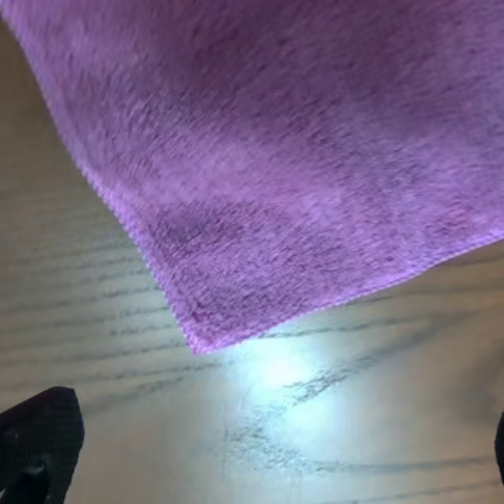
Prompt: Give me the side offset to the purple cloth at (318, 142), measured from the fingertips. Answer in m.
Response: right by 0.011 m

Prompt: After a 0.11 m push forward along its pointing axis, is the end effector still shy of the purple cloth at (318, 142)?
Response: nope

